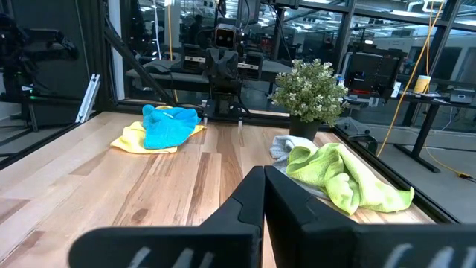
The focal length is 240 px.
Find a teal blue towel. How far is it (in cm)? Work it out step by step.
Position in the image: (169, 123)
Edge pixels: (143, 127), (194, 127)
Size in the image = 194 − 143 = 51 px
True size ≈ 12.4 cm
Distance = focal length × true size ÷ size in the image = 240 × 12.4 ÷ 51 = 58.4 cm
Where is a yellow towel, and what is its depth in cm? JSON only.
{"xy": [129, 141], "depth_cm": 52.0}
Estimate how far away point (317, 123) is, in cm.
59.9
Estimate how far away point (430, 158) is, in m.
3.011
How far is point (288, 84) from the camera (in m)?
0.596
